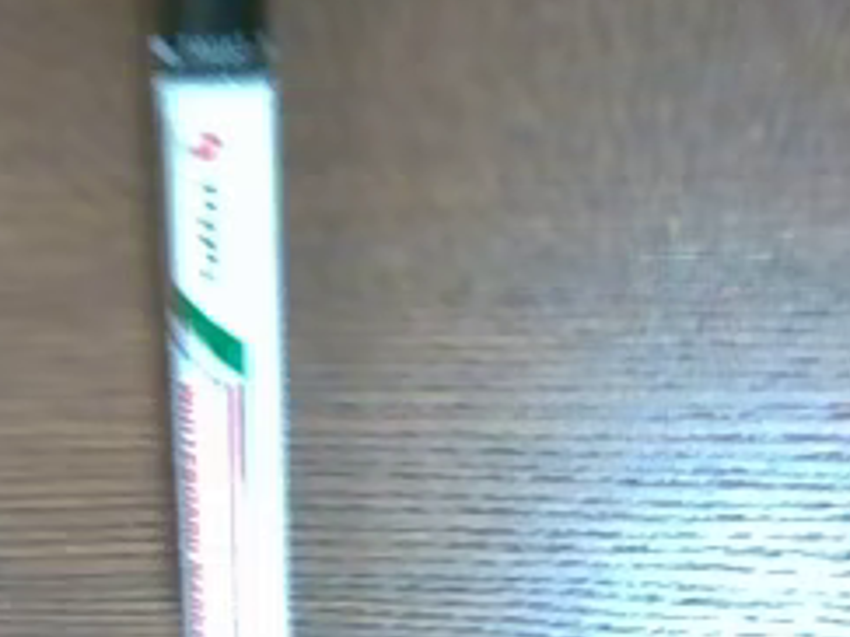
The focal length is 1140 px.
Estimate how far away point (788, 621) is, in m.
0.181
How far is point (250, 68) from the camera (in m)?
0.144
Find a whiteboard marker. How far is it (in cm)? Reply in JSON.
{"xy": [215, 82], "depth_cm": 14.3}
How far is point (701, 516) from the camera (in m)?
0.176
